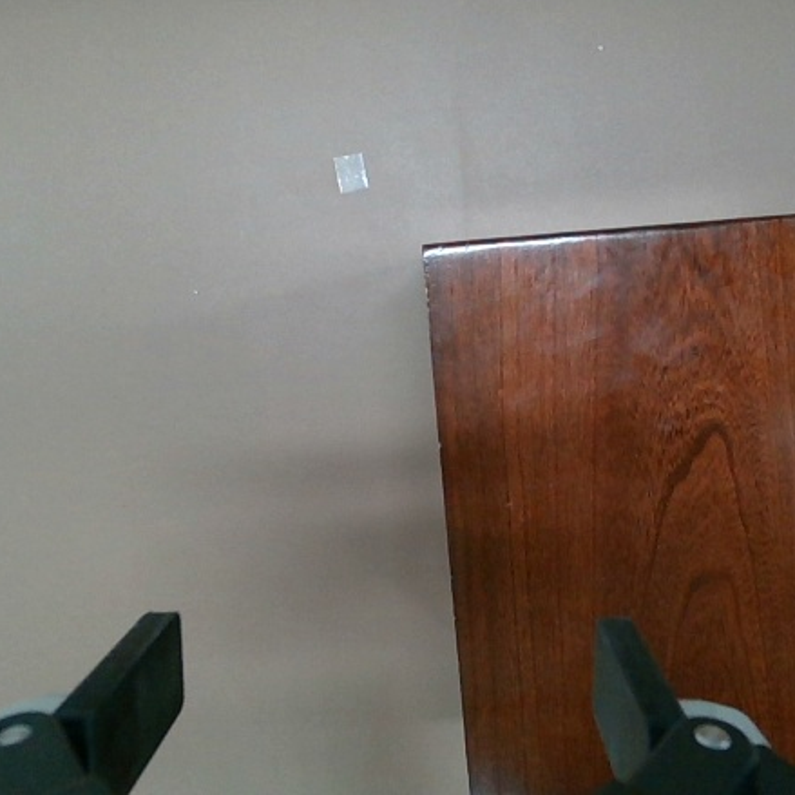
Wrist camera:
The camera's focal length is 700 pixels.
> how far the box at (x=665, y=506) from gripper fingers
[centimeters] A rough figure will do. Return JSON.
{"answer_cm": 28}
